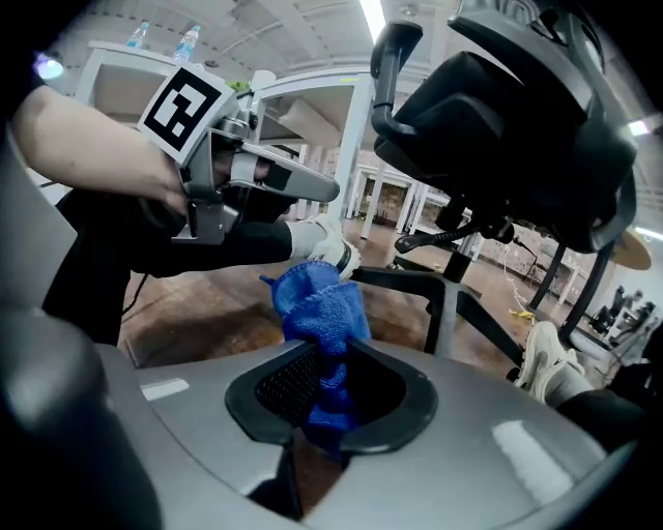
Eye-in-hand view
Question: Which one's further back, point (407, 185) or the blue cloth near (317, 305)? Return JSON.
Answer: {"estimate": "point (407, 185)"}

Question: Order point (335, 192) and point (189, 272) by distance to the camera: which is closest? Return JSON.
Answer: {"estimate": "point (335, 192)"}

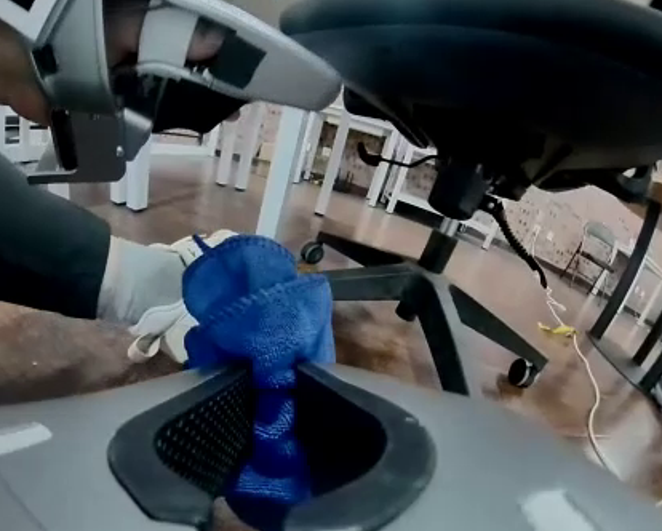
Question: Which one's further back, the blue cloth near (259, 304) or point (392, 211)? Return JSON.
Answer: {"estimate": "point (392, 211)"}

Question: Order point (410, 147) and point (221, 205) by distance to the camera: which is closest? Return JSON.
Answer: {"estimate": "point (221, 205)"}

